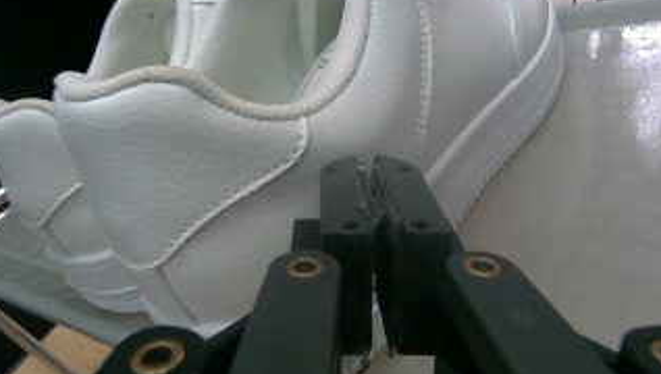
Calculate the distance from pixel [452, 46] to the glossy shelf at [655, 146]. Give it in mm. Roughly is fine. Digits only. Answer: 92
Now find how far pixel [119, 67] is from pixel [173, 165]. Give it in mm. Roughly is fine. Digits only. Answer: 148
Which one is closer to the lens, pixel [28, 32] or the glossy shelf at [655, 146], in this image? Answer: glossy shelf at [655, 146]
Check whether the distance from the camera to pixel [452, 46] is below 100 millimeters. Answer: no
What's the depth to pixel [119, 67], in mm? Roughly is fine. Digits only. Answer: 211
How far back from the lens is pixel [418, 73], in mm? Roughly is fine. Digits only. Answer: 127
